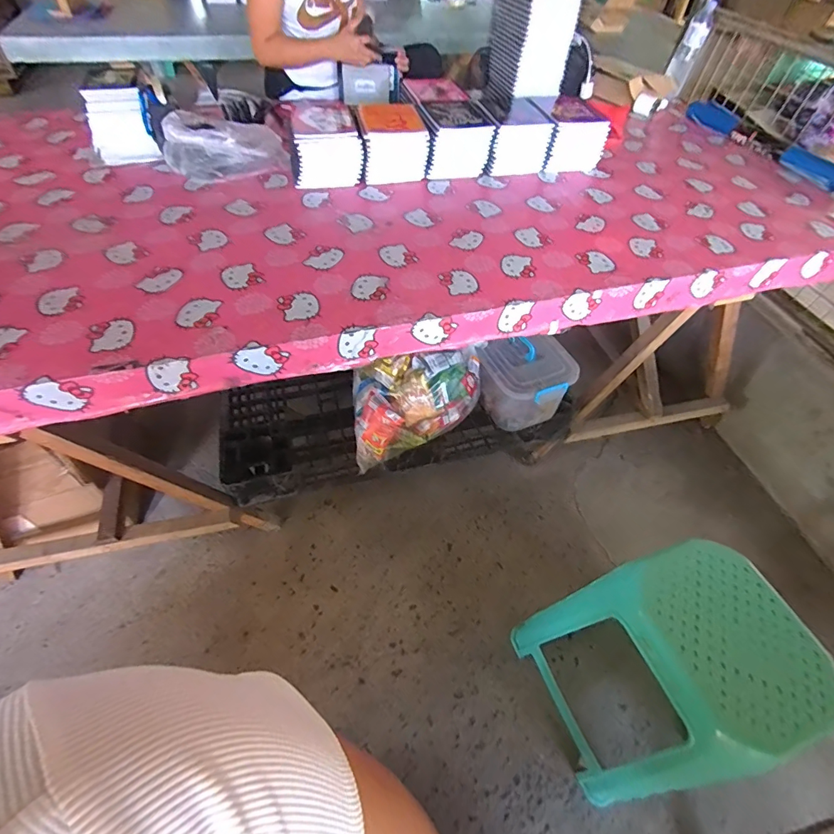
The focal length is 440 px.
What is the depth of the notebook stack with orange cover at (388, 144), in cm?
117.2
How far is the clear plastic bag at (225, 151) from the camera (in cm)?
115.4
